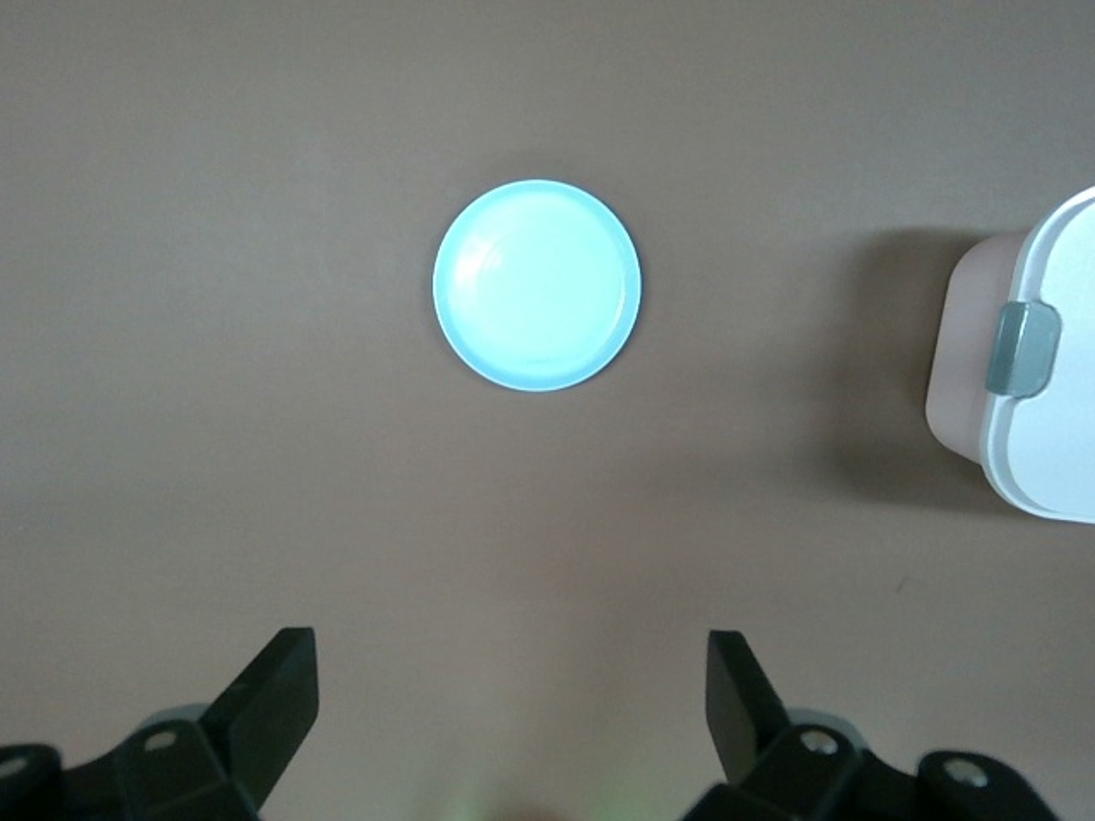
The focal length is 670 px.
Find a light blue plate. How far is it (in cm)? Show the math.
Location: (538, 283)
Opposite edges: (463, 359), (610, 212)
Apparent span = √((610 − 463)² + (359 − 212)²) = 208 px
Actual span ≈ 18.4 cm
Depth = focal length × actual span ÷ apparent span = 670 × 18.4 ÷ 208 = 59.3 cm
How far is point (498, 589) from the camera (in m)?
0.660
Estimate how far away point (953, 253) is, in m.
0.595
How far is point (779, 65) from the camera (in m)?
0.571
